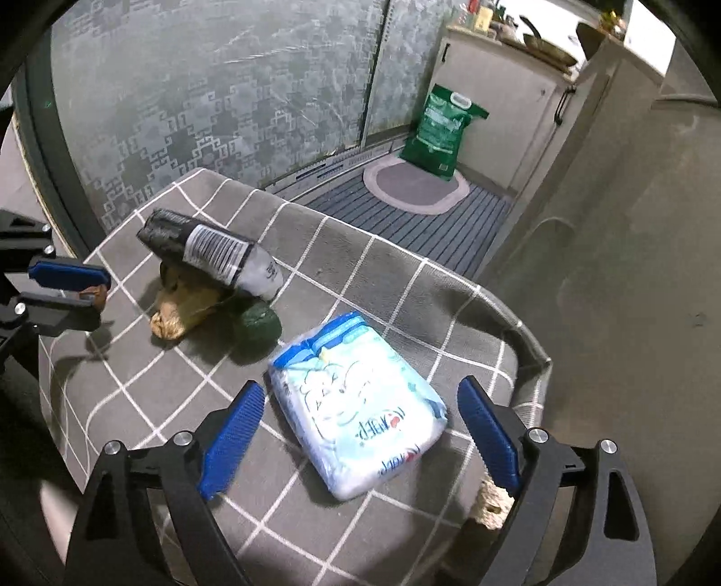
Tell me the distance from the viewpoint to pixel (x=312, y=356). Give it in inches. 4.8
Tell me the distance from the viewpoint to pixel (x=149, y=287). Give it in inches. 5.6
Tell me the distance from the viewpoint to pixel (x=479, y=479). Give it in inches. 4.0
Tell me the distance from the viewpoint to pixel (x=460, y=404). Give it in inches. 4.2
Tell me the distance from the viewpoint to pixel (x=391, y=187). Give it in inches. 40.2
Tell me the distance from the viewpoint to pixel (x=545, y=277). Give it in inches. 12.5
